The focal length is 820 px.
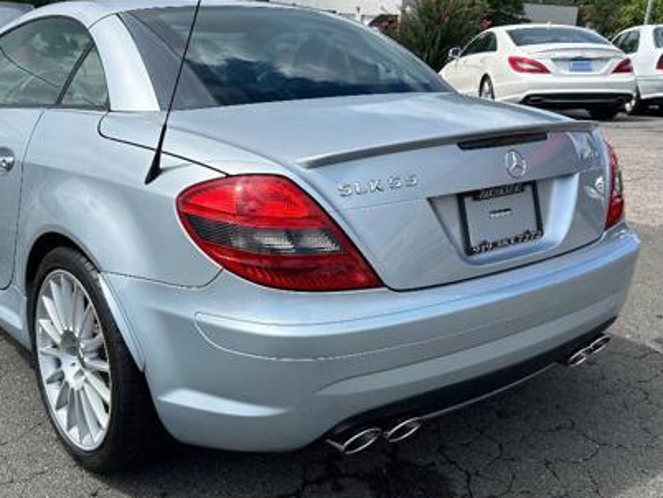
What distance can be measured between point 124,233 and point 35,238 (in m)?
0.59

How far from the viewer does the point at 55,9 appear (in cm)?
324

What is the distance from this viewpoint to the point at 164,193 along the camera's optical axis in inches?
87.2

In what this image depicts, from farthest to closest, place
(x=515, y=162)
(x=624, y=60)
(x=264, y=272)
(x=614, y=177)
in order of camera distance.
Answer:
(x=624, y=60) > (x=614, y=177) > (x=515, y=162) > (x=264, y=272)

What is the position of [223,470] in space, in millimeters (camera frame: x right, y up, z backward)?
(-362, -740, -2727)

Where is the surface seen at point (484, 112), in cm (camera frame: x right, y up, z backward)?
(51, 46, -276)

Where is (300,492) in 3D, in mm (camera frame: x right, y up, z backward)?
(-99, -776, -2626)

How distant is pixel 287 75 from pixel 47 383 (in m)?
1.38

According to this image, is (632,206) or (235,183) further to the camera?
(632,206)

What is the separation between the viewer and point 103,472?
8.47 ft

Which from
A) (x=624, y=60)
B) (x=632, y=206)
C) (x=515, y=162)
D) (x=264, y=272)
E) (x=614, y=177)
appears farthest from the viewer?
(x=624, y=60)

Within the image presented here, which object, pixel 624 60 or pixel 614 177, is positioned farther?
pixel 624 60

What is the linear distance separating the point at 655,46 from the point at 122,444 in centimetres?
1253

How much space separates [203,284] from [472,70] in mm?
11304

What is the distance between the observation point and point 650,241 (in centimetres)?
564

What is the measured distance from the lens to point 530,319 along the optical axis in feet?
8.03

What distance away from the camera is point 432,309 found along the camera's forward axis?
2.21m

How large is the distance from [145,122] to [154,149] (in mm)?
183

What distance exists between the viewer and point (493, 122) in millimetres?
2581

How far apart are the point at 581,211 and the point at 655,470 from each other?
91 centimetres

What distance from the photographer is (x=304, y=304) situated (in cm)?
210

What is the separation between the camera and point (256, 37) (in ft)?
10.0

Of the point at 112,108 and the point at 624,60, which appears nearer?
the point at 112,108
